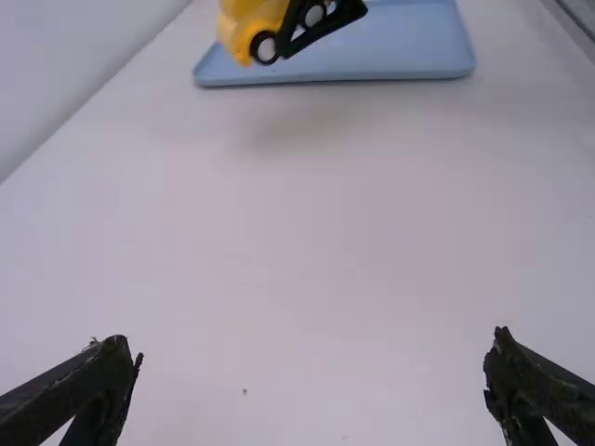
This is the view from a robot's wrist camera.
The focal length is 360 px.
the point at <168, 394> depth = 22 cm.
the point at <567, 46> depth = 46 cm.
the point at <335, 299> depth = 26 cm.
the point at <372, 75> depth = 45 cm.
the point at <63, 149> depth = 44 cm.
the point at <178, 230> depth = 32 cm.
